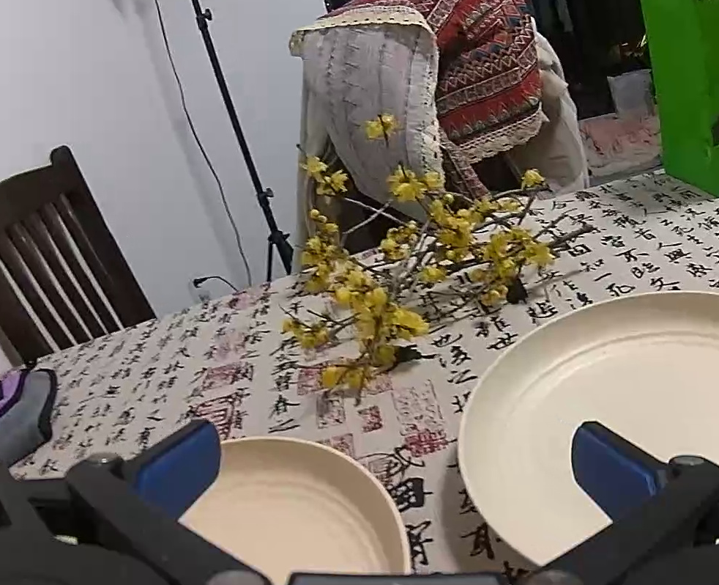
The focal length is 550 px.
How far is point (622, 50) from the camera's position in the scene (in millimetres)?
3129

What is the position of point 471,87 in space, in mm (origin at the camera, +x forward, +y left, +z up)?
(936, -202, 376)

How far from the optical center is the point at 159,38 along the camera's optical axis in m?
1.608

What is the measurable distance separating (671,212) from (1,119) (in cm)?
105.2

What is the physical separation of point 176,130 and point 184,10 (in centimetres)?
42.4

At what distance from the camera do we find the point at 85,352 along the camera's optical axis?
1.885ft

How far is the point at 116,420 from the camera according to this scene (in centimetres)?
41.2

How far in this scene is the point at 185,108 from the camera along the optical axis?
67.19 inches

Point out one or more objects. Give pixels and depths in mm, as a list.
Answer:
- light stand [202, 22]: 1407 mm
- smaller-looking cream plate [294, 509]: 270 mm
- bigger-looking cream plate [675, 391]: 250 mm

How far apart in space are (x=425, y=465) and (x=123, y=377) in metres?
0.333

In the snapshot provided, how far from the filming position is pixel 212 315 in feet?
1.780

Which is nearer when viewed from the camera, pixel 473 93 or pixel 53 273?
pixel 53 273

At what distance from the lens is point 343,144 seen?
98.4 centimetres

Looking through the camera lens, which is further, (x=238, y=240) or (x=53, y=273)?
(x=238, y=240)

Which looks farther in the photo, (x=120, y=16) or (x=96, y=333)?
(x=120, y=16)

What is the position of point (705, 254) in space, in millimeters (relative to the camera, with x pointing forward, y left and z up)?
(362, -268, 31)

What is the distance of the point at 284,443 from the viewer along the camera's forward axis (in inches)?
11.00

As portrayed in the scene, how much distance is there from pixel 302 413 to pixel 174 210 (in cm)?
136.7
